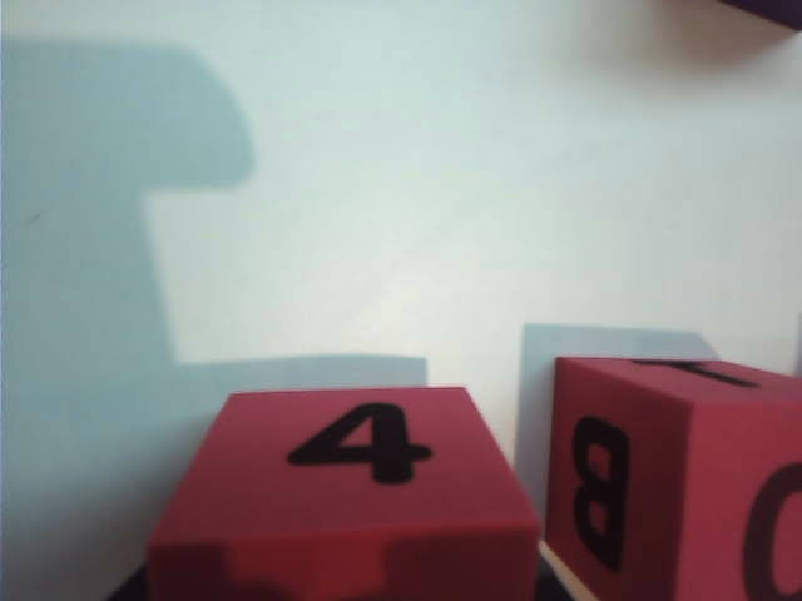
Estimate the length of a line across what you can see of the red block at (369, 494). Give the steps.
Real size ≈ 5.0 cm
Edge pixels: (174, 494), (524, 494)
Apparent size = 524 − 174 = 350 px
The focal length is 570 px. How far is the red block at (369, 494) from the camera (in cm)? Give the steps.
Depth = focal length × real size ÷ apparent size = 570 × 5.0 ÷ 350 = 8.1 cm
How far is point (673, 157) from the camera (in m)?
0.152
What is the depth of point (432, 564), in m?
0.075
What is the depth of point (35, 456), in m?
0.123
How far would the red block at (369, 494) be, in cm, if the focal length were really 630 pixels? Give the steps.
Depth = focal length × real size ÷ apparent size = 630 × 5.0 ÷ 350 = 9.0 cm
